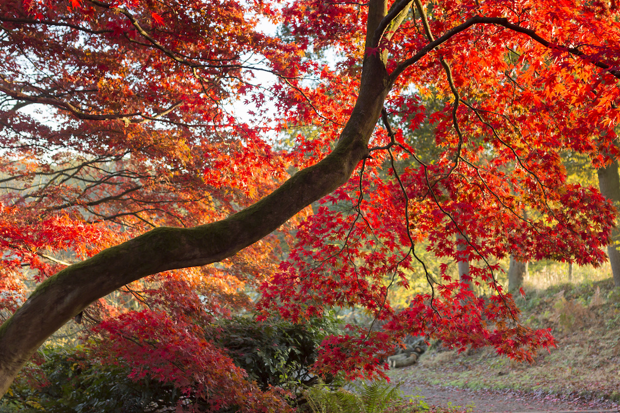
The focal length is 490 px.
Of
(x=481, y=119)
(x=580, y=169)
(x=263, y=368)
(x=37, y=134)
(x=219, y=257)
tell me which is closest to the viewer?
(x=219, y=257)

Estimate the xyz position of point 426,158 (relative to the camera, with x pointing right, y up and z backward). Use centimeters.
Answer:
(363, 148, -1498)

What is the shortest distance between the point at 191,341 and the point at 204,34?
12.3 ft

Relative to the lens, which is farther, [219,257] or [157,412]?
[157,412]

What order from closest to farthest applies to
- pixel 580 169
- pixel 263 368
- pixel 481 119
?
pixel 481 119
pixel 263 368
pixel 580 169

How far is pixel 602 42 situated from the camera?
169 inches

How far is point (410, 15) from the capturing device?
949 centimetres

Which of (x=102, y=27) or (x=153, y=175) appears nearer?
(x=102, y=27)

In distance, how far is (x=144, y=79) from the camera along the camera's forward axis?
7.93 m

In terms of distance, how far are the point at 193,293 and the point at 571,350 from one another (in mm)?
9484

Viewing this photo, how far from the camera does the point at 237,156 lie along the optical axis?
24.8 ft

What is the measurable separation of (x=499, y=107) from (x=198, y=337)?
15.7 ft

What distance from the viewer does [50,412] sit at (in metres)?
7.40

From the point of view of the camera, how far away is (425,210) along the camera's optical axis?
21.1 feet

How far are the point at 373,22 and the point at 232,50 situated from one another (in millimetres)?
2684

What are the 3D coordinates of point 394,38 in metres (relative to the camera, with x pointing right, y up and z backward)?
(1.19, 2.31, -6.82)

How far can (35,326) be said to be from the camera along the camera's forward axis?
2.89m

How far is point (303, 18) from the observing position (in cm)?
731

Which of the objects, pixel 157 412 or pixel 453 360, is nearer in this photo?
pixel 157 412

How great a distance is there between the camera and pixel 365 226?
245 inches

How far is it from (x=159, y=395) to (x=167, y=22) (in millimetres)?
4962

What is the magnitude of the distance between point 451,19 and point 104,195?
9.49 m

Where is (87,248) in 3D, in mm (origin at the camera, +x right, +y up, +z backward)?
(-2766, -531, -6347)
